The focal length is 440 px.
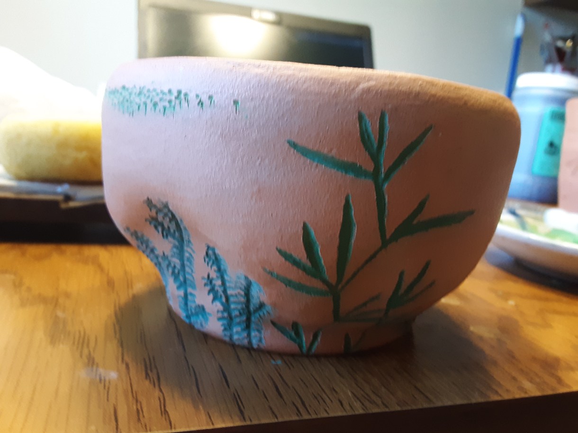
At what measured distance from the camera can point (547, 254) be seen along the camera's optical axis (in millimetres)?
284

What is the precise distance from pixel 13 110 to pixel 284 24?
0.99 feet

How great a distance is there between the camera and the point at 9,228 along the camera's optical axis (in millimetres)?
322

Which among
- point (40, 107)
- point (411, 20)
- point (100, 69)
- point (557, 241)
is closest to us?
point (557, 241)

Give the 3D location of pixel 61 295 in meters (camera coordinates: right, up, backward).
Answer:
(-0.11, -0.04, -0.21)

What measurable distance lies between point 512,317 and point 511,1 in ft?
2.34

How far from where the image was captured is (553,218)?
38 centimetres

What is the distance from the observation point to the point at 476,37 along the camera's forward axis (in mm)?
735

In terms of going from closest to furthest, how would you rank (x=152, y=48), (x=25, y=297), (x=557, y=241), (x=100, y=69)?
1. (x=25, y=297)
2. (x=557, y=241)
3. (x=152, y=48)
4. (x=100, y=69)

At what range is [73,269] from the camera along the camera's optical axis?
246 mm

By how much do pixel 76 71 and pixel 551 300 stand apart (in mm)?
567

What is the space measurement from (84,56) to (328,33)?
31 cm

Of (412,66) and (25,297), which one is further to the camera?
(412,66)

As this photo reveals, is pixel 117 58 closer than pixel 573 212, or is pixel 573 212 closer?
pixel 573 212

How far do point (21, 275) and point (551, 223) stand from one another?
0.40 metres

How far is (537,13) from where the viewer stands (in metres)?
0.77

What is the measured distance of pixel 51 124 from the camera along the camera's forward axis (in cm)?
29

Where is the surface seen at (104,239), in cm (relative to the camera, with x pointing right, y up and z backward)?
(-13, -2, -32)

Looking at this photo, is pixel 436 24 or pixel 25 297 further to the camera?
pixel 436 24

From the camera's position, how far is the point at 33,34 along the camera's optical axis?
1.71ft

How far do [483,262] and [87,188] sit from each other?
0.30 m

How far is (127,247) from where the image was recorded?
304 mm

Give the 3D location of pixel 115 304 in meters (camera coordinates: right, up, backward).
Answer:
(-0.08, -0.04, -0.20)
